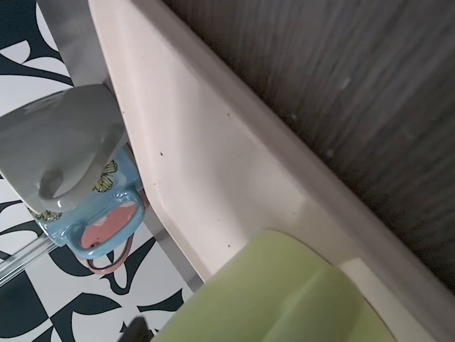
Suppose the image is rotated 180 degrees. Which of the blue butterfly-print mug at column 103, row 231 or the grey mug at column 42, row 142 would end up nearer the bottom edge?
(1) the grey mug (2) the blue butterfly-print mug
1
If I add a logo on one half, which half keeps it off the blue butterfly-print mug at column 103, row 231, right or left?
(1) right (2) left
1
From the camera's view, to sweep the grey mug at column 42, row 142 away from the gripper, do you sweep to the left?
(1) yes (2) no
1
